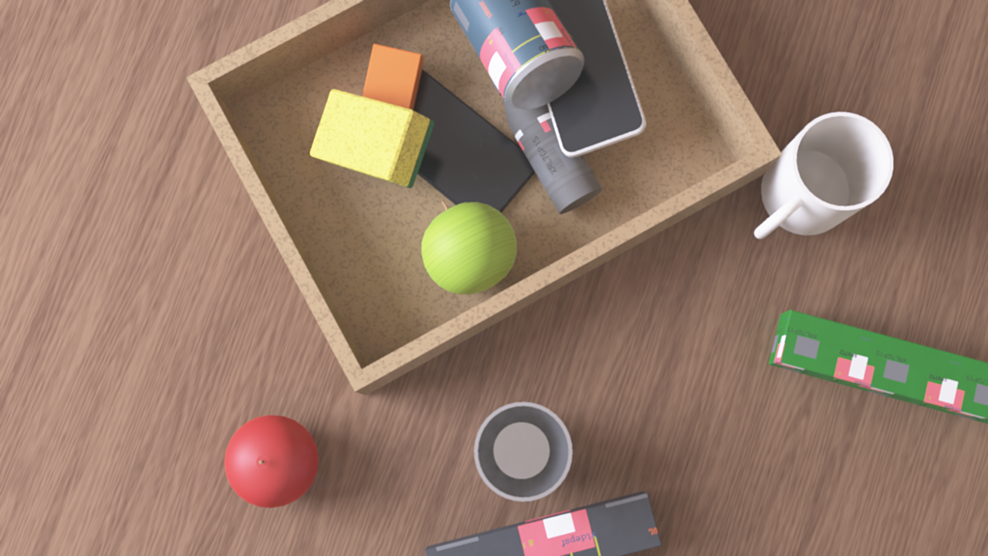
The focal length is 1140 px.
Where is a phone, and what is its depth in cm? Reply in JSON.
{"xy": [598, 85], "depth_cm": 96.5}
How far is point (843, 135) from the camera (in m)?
0.951
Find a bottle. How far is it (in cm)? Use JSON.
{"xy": [549, 159], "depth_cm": 97.0}
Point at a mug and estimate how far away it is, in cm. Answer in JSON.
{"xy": [830, 171], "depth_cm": 100.8}
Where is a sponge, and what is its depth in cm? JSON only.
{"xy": [372, 137], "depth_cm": 93.1}
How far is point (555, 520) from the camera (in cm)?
93.3
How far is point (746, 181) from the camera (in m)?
0.991
